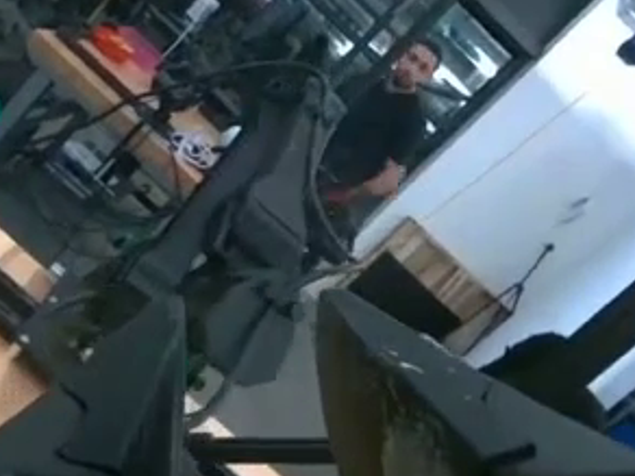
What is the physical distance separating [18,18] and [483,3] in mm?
2833

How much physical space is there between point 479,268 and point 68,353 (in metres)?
4.24

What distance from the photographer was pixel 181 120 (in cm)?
214.1

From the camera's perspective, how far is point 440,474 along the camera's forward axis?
7.1cm

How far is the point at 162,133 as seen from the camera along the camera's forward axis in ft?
6.38

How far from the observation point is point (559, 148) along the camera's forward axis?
4676 mm

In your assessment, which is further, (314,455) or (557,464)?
(314,455)

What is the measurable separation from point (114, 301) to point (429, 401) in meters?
0.66

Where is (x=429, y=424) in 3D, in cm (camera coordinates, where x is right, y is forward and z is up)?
(1.0, 7.2, -1.8)

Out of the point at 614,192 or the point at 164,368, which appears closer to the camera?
the point at 164,368

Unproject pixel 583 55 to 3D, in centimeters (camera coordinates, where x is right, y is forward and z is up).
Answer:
(159.8, 458.4, 112.7)

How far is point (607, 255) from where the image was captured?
4.73 m

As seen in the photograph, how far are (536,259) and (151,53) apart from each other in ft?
10.00

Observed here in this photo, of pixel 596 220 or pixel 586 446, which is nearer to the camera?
pixel 586 446

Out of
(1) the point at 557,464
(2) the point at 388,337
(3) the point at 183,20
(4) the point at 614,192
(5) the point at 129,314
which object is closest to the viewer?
(1) the point at 557,464

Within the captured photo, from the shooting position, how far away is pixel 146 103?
2.04 meters

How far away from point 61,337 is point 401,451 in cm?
69.9

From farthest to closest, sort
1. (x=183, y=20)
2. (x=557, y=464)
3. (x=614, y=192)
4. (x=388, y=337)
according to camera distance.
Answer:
(x=614, y=192), (x=183, y=20), (x=388, y=337), (x=557, y=464)

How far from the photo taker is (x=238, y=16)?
3.70 m

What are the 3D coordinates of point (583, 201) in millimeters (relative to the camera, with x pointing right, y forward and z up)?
(1619, 4712, 240)

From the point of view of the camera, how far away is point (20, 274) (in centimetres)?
79.8

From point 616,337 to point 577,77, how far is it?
13.963ft

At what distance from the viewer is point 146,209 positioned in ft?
11.23
